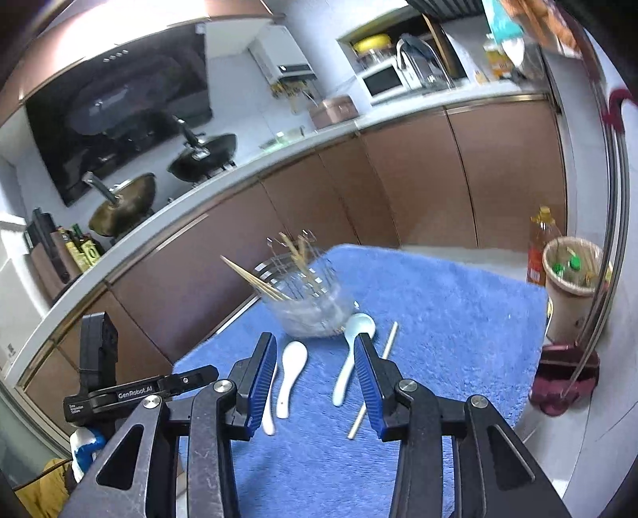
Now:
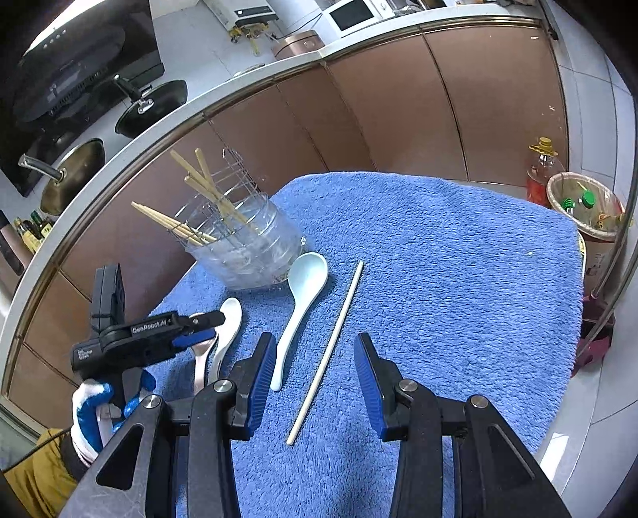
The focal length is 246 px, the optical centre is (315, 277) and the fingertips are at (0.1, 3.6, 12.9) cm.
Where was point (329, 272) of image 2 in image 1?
[375, 329]
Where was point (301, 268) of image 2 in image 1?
[354, 324]
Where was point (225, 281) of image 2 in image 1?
[289, 329]
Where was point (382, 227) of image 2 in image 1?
[410, 297]
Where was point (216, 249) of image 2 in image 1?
[292, 305]
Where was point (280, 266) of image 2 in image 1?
[338, 322]
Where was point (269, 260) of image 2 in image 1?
[332, 317]
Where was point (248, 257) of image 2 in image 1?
[318, 313]
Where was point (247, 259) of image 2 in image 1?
[317, 315]
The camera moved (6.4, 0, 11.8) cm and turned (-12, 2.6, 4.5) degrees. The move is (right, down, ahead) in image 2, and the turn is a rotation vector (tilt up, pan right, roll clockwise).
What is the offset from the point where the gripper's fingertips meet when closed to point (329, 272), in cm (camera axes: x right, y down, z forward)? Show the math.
Match in image 1: (375, 329)
Lens distortion: too large to triangulate
Estimated depth: about 28.3 cm
Right of the camera = (x - centre x) * depth / focal length = (329 - 315) * 28.3 / 246 = 1.6 cm
Down from the camera = (y - centre y) * depth / focal length = (272 - 277) * 28.3 / 246 = -0.6 cm
Offset = (right, down, depth) - fingertips = (1.6, -0.6, 28.3) - (0.1, 3.6, 12.9) = (1.5, -4.2, 15.4) cm
Would the fingertips close on that exact spot? no
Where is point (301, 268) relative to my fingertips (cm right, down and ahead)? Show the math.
Match in image 1: (354, 324)
Lens distortion: small
With the camera's turn undone = (354, 324) rotated by (12, -2.6, -4.5) degrees = (344, 269)
Disparity in x = 344 - 301 = 43 px
Pixels from centre = 344 - 315 = 29 px
Depth = (focal length * move right - pixels from centre * move ahead) / disparity = (246 * 6.4 - 29 * 11.8) / 43 = (1574.4 - 342.2) / 43 = 1232.2 / 43 = 28.7 cm
Right of the camera = (x - centre x) * depth / focal length = (301 - 315) * 28.7 / 246 = -1.6 cm
Down from the camera = (y - centre y) * depth / focal length = (268 - 277) * 28.7 / 246 = -1.1 cm
Offset = (right, down, depth) - fingertips = (-1.6, -1.1, 28.7) - (0.1, 3.6, 12.9) = (-1.7, -4.7, 15.8) cm
Would the fingertips close on that exact spot? no
